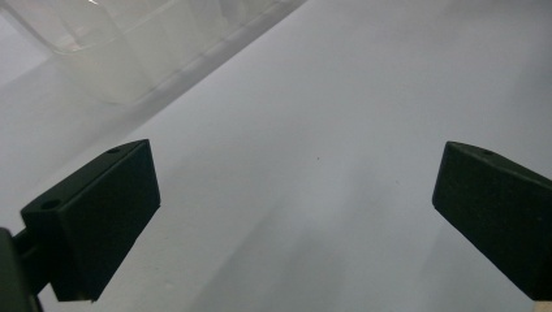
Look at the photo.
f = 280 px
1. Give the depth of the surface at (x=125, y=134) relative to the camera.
18.9 cm.
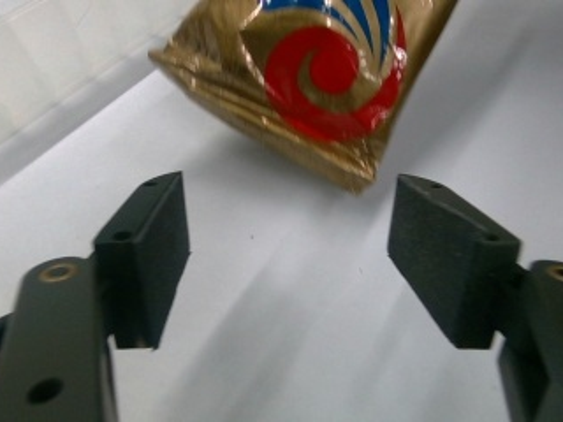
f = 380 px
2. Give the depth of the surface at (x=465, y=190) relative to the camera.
16.7 cm.
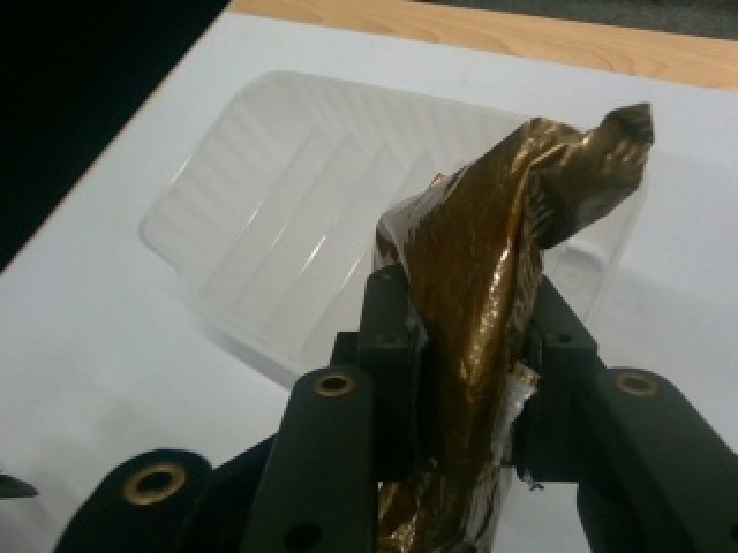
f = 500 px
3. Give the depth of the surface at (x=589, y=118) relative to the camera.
30.9 cm.
